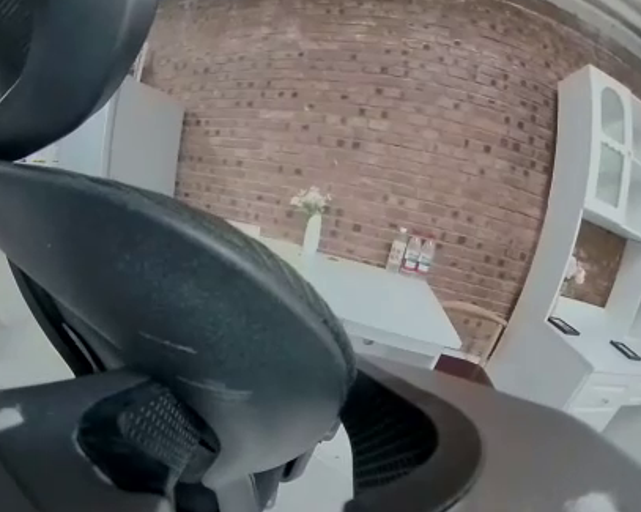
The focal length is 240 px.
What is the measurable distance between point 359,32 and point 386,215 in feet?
3.312

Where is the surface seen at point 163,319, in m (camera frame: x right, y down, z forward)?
(-0.044, 0.019, 0.058)

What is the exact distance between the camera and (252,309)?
62 millimetres

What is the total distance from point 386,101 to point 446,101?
30.6 centimetres

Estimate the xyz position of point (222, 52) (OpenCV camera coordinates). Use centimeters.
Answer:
(-56.7, -128.7, 112.1)

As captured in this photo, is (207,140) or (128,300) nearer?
(128,300)

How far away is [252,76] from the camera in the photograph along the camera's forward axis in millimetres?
1141

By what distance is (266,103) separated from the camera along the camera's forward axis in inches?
46.10

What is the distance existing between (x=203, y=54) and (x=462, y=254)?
197.7cm

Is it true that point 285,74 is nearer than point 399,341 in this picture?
No

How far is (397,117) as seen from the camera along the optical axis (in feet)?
3.573

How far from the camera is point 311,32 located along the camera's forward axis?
102.9 centimetres

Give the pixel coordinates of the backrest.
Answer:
(170, 306)

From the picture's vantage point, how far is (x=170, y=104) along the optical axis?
1.063 metres

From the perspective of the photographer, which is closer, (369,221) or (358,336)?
(358,336)

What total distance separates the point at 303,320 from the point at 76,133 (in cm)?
154.2

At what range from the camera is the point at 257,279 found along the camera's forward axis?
0.061 meters

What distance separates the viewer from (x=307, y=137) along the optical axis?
1.186 meters
